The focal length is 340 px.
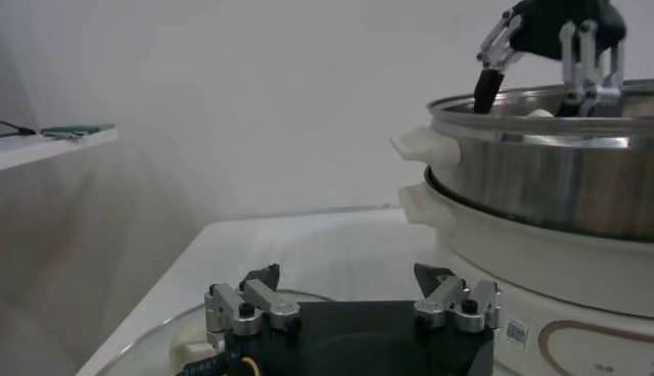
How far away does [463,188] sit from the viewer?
0.893 ft

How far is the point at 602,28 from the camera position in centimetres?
24.0

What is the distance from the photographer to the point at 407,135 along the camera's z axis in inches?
12.72

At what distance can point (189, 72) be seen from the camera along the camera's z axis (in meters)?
0.604

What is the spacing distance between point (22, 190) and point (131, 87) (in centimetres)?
34.0

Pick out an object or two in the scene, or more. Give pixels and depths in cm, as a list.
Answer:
- steamer wall (552,173): 21.3 cm

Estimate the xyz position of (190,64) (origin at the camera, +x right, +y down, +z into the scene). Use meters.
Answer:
(-0.244, -0.230, 0.600)

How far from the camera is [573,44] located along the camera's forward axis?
0.830ft

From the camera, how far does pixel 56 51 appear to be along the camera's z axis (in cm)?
59.9

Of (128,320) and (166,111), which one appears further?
(166,111)

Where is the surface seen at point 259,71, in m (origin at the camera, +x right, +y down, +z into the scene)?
(-0.121, -0.218, 0.599)

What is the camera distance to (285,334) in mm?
148

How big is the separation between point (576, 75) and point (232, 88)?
1.705ft

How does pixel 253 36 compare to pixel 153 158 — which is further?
pixel 153 158

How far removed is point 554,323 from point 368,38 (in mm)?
499

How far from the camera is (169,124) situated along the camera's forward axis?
0.638m

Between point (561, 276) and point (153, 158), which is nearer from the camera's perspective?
point (561, 276)

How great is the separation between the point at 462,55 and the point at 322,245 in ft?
1.326
